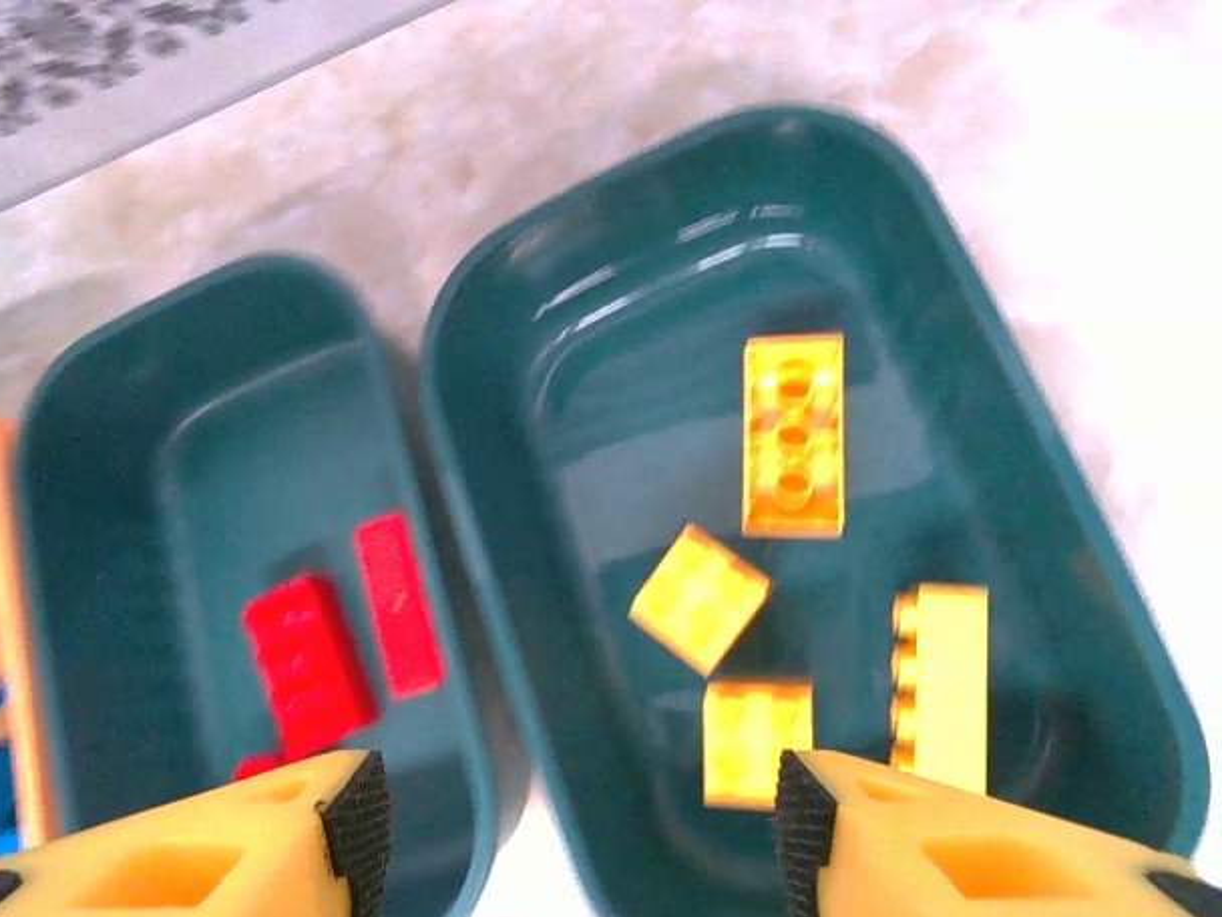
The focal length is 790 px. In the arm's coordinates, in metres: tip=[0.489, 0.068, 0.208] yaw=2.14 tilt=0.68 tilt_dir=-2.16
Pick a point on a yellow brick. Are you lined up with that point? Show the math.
Yellow brick: pixel (754, 718)
Spot straight below the gripper: (739, 683)
Gap right in the image: about 0.004 m
Gap up in the image: about -0.010 m
Image right, in the arm's axes = (cos(yaw), sin(yaw)) = (cos(2.14), sin(2.14)) = (-0.539, 0.842)
Image up, in the arm's axes = (-sin(yaw), cos(yaw)) = (-0.842, -0.539)
Move = gap right * image right + gap up * image up = 0.004 * (-0.539, 0.842) + (-0.010) * (-0.842, -0.539) = (0.006, 0.009) m
Target = tip + move = (0.489, 0.068) + (0.006, 0.009) = (0.495, 0.077) m
Distance to move = sqrt(0.006^2 + 0.009^2) = 0.011 m
Lined up (within 0.02 m)? 0.011 < 0.02, so yes
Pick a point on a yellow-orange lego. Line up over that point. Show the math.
Yellow-orange lego: pixel (794, 463)
Spot straight below the gripper: (739, 683)
Gap right in the image: about 0.019 m
Gap up in the image: about 0.071 m
Image right, in the arm's axes = (cos(yaw), sin(yaw)) = (cos(2.14), sin(2.14)) = (-0.539, 0.842)
Image up, in the arm's axes = (-sin(yaw), cos(yaw)) = (-0.842, -0.539)
Move = gap right * image right + gap up * image up = 0.019 * (-0.539, 0.842) + 0.071 * (-0.842, -0.539) = (-0.070, -0.022) m
Target = tip + move = (0.489, 0.068) + (-0.070, -0.022) = (0.419, 0.046) m
Distance to move = sqrt((-0.070)^2 + (-0.022)^2) = 0.073 m
Lined up before the move (within 0.02 m)? 0.073 >= 0.02, so no
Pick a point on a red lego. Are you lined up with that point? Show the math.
Red lego: pixel (388, 564)
Spot straight below the gripper: (739, 683)
Gap right in the image: about -0.125 m
Gap up in the image: about 0.041 m
Image right, in the arm's axes = (cos(yaw), sin(yaw)) = (cos(2.14), sin(2.14)) = (-0.539, 0.842)
Image up, in the arm's axes = (-sin(yaw), cos(yaw)) = (-0.842, -0.539)
Move = gap right * image right + gap up * image up = -0.125 * (-0.539, 0.842) + 0.041 * (-0.842, -0.539) = (0.033, -0.127) m
Target = tip + move = (0.489, 0.068) + (0.033, -0.127) = (0.522, -0.059) m
Distance to move = sqrt(0.033^2 + (-0.127)^2) = 0.131 m
Lined up (within 0.02 m)? 0.131 >= 0.02, so no
